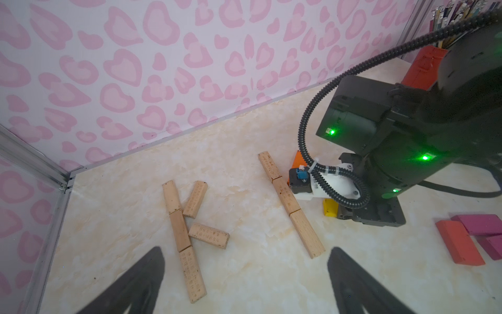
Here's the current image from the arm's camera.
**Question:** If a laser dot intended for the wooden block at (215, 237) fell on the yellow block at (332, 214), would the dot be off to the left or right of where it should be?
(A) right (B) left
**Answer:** (A) right

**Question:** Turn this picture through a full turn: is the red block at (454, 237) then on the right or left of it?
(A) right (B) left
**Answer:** (A) right

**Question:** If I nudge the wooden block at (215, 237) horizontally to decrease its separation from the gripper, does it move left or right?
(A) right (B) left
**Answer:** (A) right

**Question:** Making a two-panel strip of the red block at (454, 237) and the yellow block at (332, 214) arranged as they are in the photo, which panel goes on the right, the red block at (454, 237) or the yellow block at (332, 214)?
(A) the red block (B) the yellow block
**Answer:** (A) the red block

